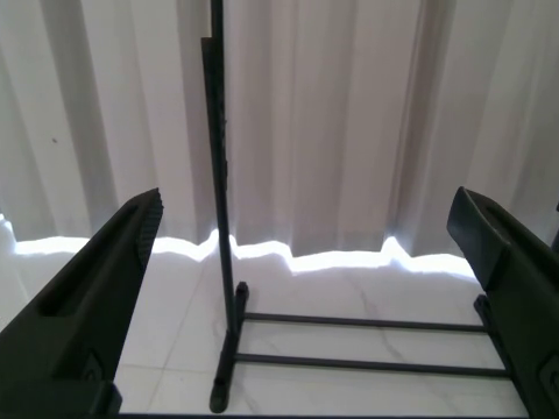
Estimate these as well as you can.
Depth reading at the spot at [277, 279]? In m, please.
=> 1.23
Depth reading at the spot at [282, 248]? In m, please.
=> 1.36
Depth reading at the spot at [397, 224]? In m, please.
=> 1.36
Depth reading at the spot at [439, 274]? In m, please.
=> 1.28
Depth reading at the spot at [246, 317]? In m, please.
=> 1.09
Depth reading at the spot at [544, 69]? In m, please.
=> 1.03
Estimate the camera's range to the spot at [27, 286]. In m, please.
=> 1.16
